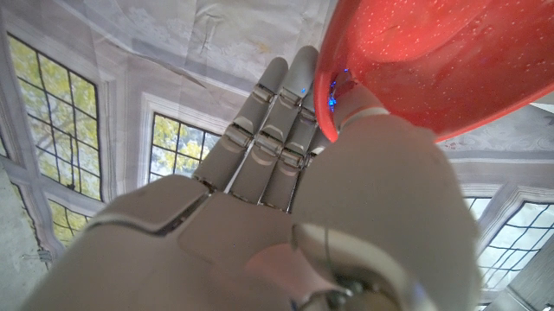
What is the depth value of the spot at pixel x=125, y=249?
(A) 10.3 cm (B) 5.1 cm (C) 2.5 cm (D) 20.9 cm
B
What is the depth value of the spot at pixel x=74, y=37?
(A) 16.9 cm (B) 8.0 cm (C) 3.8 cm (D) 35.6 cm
D
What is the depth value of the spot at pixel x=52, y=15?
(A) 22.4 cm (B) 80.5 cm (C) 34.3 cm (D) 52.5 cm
C
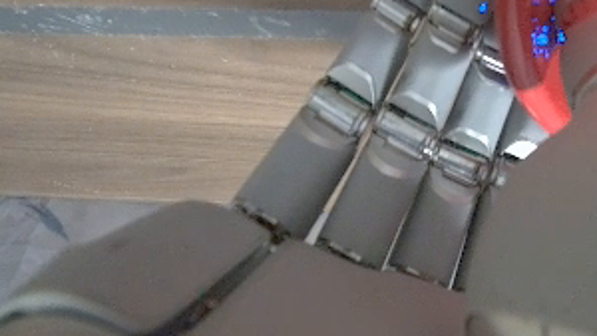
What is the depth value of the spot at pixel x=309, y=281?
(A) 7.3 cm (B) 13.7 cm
A
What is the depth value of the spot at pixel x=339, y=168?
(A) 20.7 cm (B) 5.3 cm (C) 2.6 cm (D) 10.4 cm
D
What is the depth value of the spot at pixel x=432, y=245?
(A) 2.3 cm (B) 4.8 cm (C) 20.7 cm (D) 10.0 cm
D
